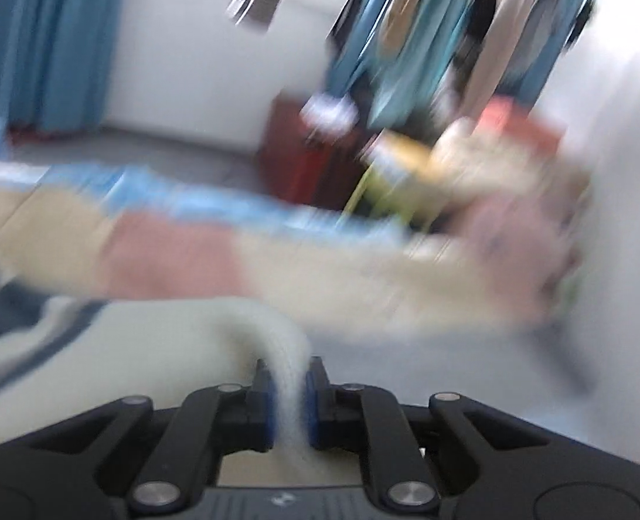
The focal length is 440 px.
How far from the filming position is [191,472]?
0.199 feet

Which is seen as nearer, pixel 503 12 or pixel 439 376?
pixel 439 376

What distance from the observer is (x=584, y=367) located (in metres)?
0.644

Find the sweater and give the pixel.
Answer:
[261, 329]

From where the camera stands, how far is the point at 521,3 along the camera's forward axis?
43.13 inches

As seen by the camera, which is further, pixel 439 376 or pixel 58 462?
pixel 439 376

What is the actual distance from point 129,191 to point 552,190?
5.667ft

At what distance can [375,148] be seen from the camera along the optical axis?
157.4 cm

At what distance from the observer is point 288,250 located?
607mm

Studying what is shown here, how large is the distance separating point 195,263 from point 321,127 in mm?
1389

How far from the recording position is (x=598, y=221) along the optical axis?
1.591 meters

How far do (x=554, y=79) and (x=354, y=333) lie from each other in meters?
2.026

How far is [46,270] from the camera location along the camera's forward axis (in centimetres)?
39.8

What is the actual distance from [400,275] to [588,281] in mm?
1396

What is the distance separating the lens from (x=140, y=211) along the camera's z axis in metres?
0.545

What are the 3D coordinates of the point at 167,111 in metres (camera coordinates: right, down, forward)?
(-0.771, -0.770, 2.038)

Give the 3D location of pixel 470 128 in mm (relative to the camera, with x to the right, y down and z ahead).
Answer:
(636, -551, 1687)
